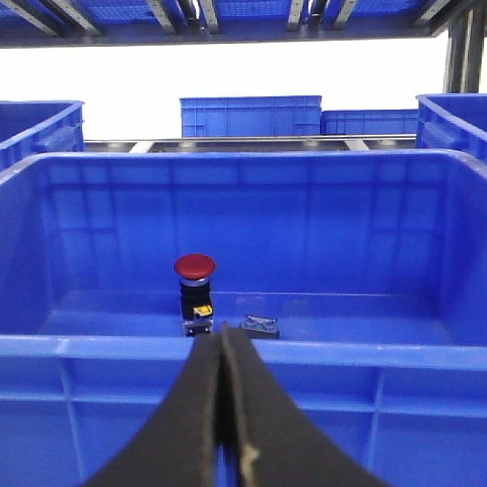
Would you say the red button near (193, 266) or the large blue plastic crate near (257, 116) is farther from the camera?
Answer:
The large blue plastic crate
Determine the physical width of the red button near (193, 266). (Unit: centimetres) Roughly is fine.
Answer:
4 cm
